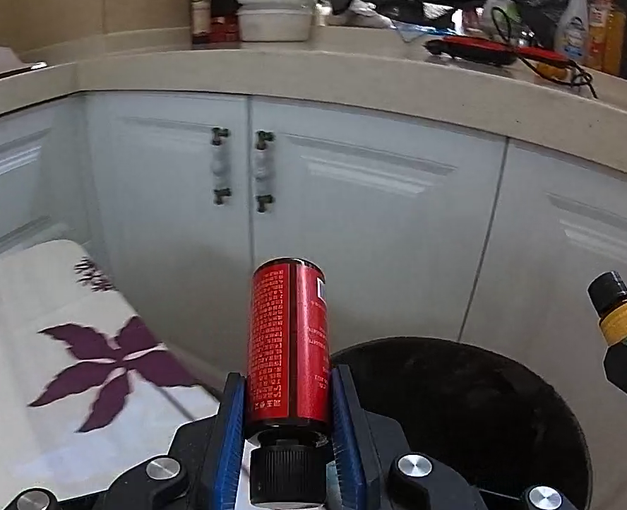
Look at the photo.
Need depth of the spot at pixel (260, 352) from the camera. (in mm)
114 millimetres
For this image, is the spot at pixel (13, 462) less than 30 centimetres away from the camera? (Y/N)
Y
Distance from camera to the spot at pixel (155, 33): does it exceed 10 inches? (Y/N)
Y
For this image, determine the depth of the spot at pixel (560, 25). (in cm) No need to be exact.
77 centimetres
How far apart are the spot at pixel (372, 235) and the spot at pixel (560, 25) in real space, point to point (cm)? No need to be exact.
73 centimetres
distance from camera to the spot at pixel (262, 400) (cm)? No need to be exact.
10 centimetres
